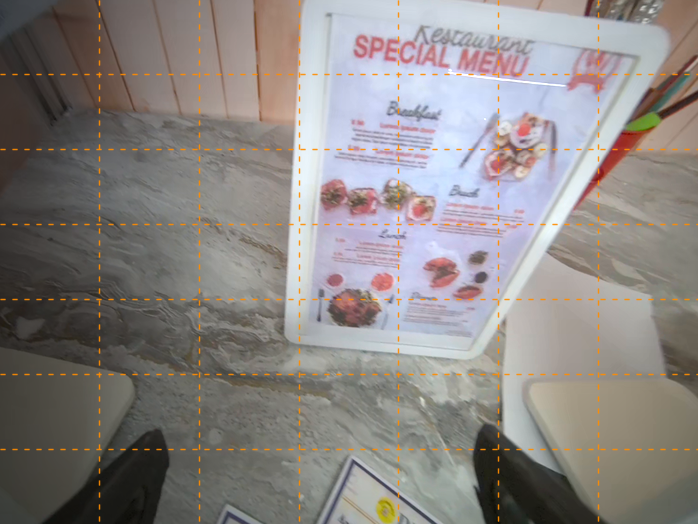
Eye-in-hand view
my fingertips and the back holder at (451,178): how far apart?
about 14.5cm
